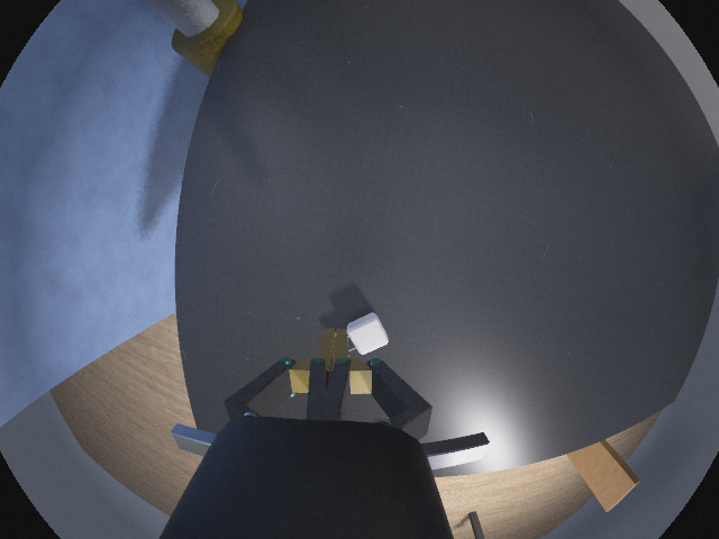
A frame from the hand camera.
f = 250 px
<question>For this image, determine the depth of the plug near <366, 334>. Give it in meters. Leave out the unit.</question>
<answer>0.20</answer>
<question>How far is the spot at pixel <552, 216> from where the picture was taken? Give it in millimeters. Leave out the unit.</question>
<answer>194</answer>
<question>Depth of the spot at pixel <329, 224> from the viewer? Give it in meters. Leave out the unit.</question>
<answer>0.20</answer>
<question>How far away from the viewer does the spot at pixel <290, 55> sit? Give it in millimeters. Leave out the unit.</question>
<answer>169</answer>
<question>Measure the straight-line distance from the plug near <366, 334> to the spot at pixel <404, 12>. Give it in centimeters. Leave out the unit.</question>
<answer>32</answer>
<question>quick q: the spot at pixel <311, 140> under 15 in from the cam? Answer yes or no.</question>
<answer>yes</answer>
